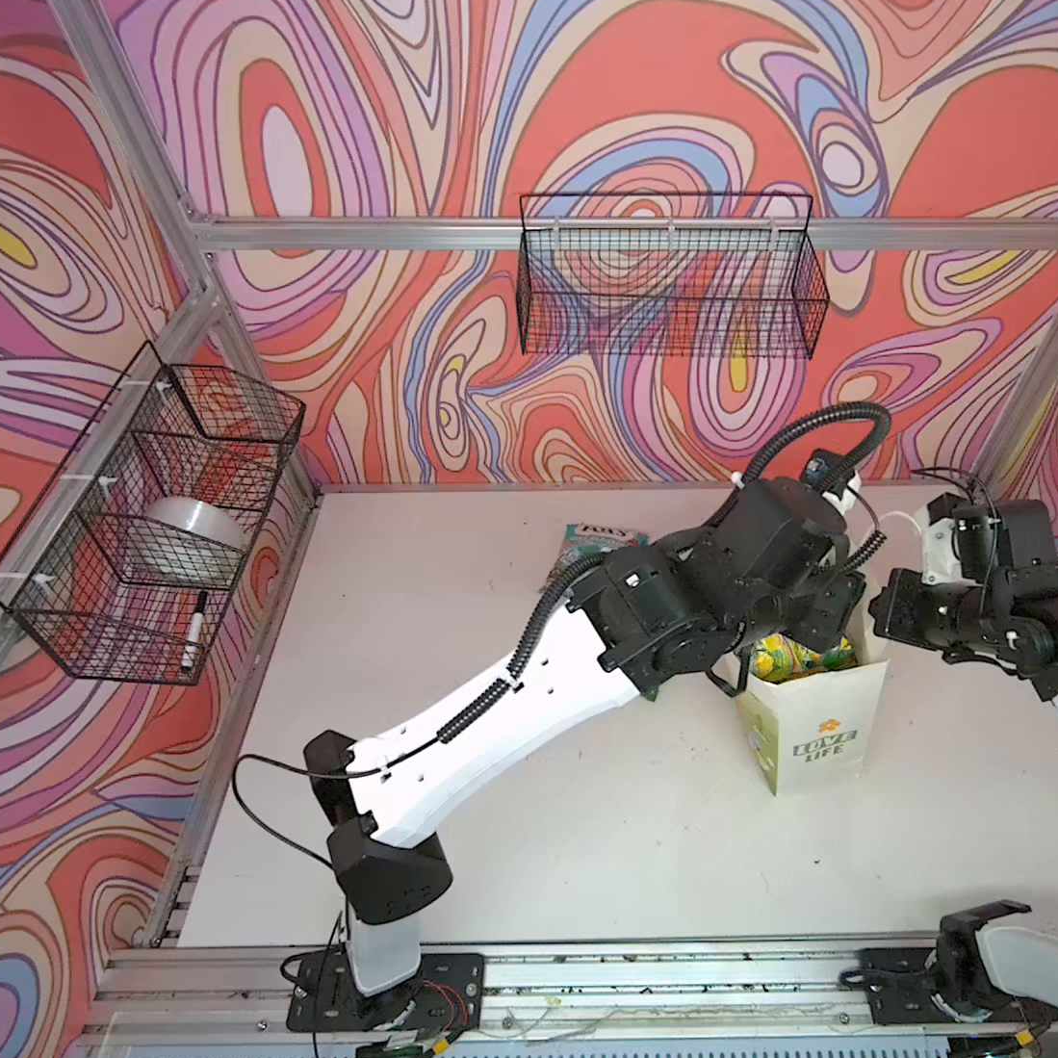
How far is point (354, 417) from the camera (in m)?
1.151
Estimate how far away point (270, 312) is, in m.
1.011
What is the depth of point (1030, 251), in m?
0.977
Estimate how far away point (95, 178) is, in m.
0.777
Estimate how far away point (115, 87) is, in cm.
77.1
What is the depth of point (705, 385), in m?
1.135
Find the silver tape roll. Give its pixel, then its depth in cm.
(198, 521), 74.8 cm
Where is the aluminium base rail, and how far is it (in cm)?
(563, 1021), 73.7 cm
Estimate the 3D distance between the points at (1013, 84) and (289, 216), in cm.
89.8
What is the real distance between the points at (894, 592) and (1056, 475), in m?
0.619
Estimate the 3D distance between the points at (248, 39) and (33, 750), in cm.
77.7
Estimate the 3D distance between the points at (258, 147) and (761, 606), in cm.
83.6
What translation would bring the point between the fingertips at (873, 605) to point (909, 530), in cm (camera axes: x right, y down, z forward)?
1.2, -7.8, -6.3
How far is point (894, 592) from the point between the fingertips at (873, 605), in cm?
11.1
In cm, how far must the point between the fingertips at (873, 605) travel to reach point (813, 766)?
20.7
